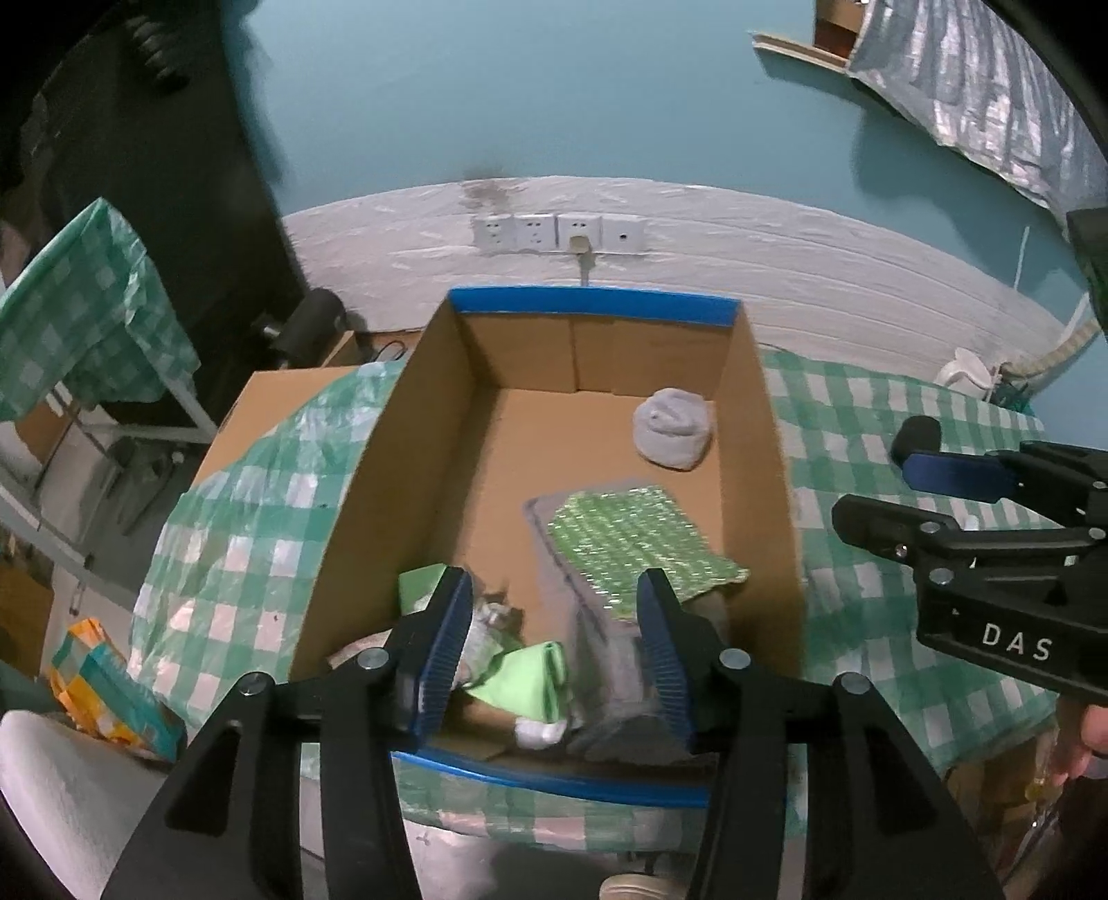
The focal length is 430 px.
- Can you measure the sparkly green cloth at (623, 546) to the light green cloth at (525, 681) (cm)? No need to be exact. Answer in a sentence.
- Measured in 3D, the distance from the sparkly green cloth at (623, 546) to the light green cloth at (525, 681) is 9 centimeters.
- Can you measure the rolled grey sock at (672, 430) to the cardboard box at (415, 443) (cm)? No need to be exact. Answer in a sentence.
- Measured in 3D, the distance from the rolled grey sock at (672, 430) to the cardboard box at (415, 443) is 18 centimeters.
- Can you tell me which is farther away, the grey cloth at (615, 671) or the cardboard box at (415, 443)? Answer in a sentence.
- When the grey cloth at (615, 671) and the cardboard box at (415, 443) are compared by camera distance, the farther is the cardboard box.
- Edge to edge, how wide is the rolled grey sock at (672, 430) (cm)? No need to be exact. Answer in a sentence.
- The real width of the rolled grey sock at (672, 430) is roughly 6 centimeters.
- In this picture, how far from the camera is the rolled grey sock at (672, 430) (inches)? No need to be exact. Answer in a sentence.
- In this image, the depth of the rolled grey sock at (672, 430) is roughly 12 inches.
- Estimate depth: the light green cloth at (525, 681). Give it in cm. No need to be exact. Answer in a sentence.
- From where the picture was taken, the light green cloth at (525, 681) is about 20 centimeters away.
